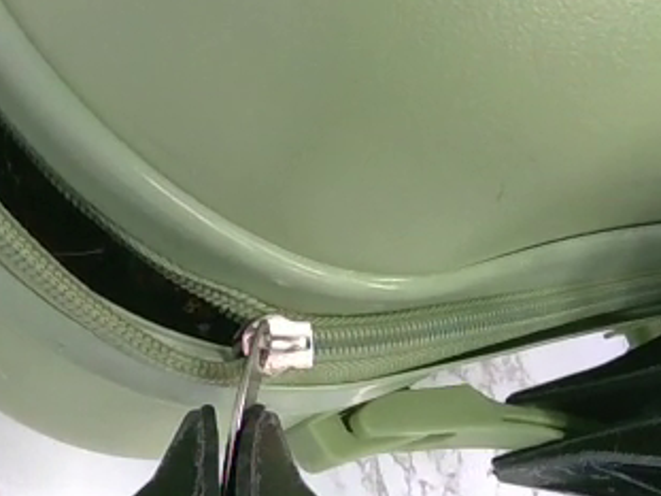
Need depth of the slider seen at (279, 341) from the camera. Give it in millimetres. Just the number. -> 148
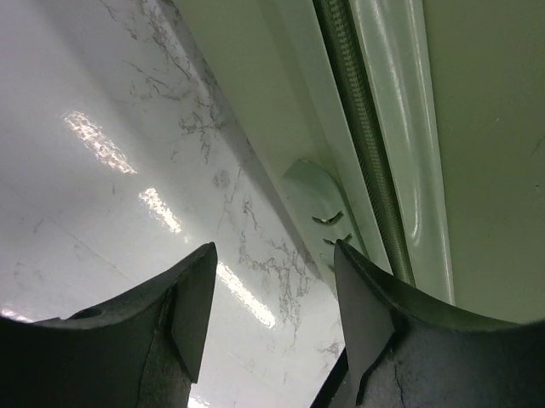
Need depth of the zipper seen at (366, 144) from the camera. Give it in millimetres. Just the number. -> 120
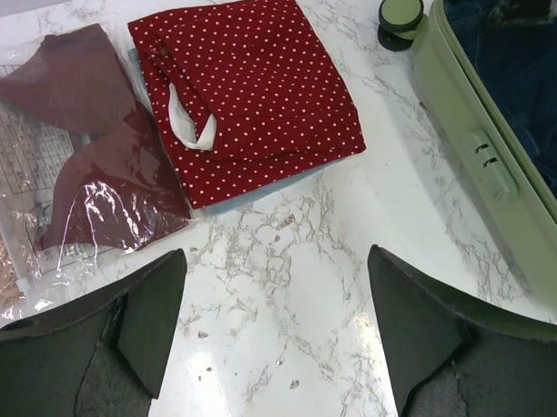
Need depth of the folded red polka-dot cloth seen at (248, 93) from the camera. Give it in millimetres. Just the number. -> 383
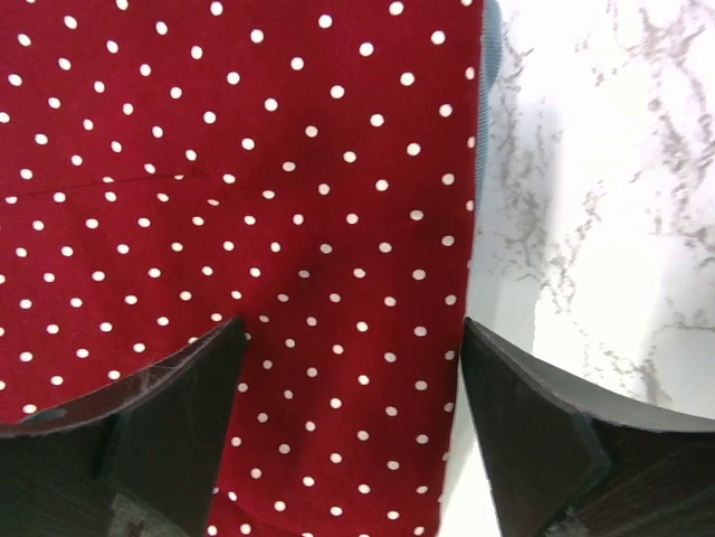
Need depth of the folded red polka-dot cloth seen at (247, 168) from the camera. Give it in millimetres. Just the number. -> 140
